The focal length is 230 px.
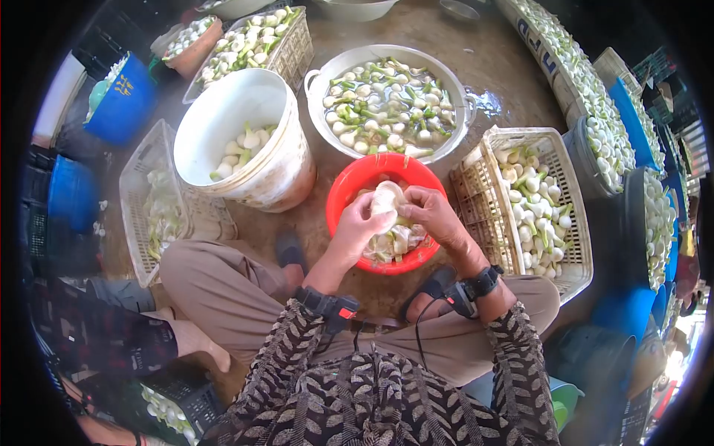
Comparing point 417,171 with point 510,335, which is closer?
point 510,335

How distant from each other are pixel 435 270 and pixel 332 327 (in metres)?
0.46

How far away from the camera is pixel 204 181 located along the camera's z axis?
493mm

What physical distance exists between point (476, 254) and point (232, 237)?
2.510ft

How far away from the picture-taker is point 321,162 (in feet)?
2.63

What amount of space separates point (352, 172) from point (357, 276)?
354 millimetres

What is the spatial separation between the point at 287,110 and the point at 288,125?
32 mm

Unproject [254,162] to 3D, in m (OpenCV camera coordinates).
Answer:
(-0.208, -0.125, 0.366)

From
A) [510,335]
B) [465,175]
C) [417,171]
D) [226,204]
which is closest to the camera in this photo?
[510,335]

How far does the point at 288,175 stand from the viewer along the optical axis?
1.717 ft

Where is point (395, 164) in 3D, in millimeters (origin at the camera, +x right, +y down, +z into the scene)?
(67, -165, 550)

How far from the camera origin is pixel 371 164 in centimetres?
54.5

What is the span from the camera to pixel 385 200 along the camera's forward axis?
1.163 ft

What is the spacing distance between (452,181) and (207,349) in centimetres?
110.8

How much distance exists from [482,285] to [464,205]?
490 mm

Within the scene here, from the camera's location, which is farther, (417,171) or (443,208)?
(417,171)

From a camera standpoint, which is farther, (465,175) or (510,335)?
(465,175)

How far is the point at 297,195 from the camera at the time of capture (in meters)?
0.66

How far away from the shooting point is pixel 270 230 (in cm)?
73.4

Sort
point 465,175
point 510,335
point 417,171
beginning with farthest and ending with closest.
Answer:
point 465,175, point 417,171, point 510,335

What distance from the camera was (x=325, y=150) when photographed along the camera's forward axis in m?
0.80

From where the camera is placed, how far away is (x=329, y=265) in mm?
334

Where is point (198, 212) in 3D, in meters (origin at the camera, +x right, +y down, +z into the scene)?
(-0.510, -0.054, 0.540)
